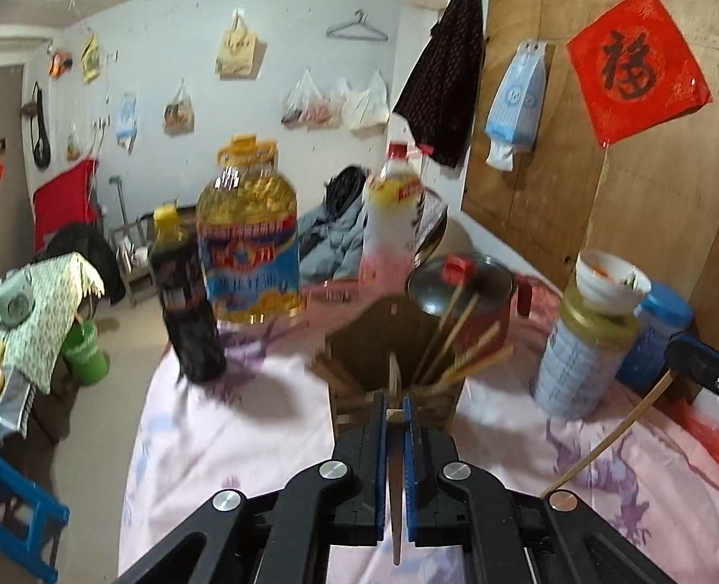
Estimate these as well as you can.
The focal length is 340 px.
- Quick one: depth of the spot at [297, 103]? (in mm) Leave out the unit.
= 2099
- how about the spot at [434, 295], is it farther than 700 mm from the camera
= no
- Checking: how far is the spot at [570, 209] from the spot at [551, 44]? (in mm) Leave out the unit.
= 498
- From this vantage point, how far off is the spot at [305, 50]? (in mm) Leave out the unit.
= 1925
- Depth difference? the spot at [570, 209] vs. the spot at [502, 468]. (in mm) Leave out the unit.
= 365
- Where along the depth axis is the spot at [539, 288], counting from the camera? (in mm) Leave out the unit.
= 745
- Tell me the distance from the camera to the spot at [551, 44]. (in mm) Leave out the unit.
= 659
